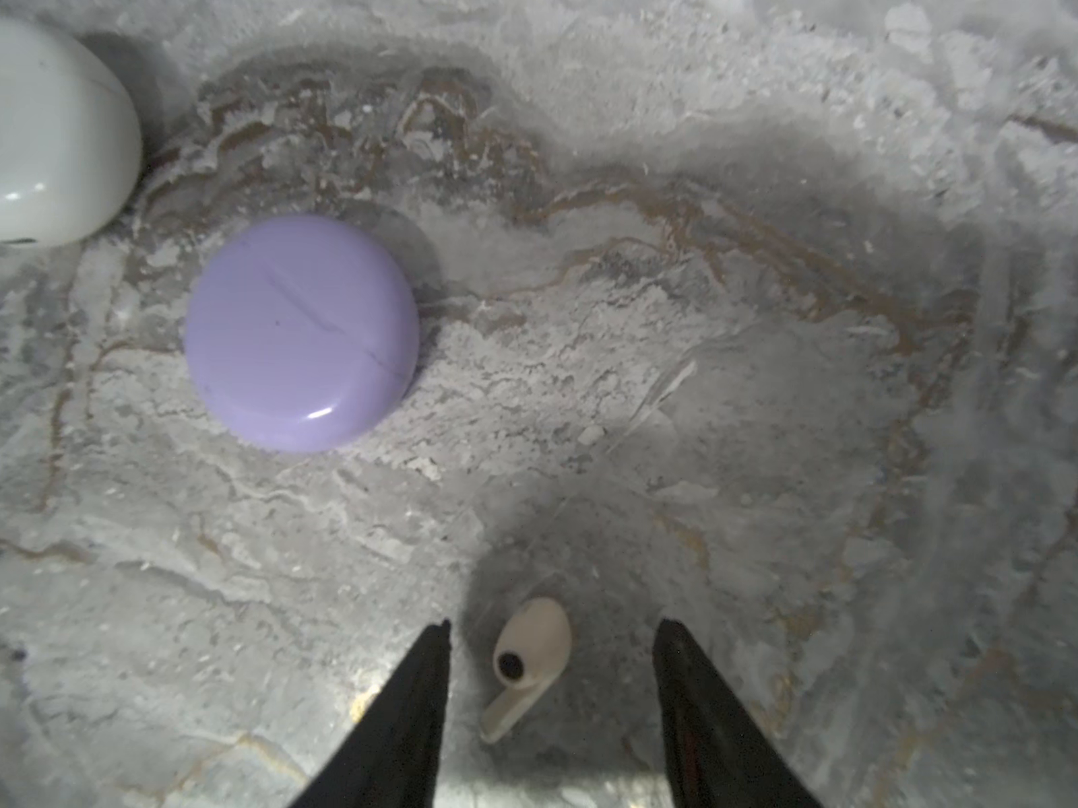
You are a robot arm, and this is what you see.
Of two statements, 'the closed white case near [21, 133] is left of the centre' and 'the closed white case near [21, 133] is right of the centre', which is true, the second or the first? Return JSON.
Answer: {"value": "the first"}
If the closed white case near [21, 133] were slid straight up to the top edge of the photo, would it still be in the left half? Return JSON.
Answer: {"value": "yes"}
To push the closed lilac case near [301, 332] off the farther of the photo's left and right edges, which side of it do I poke, right or left? Return JSON.
Answer: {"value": "left"}
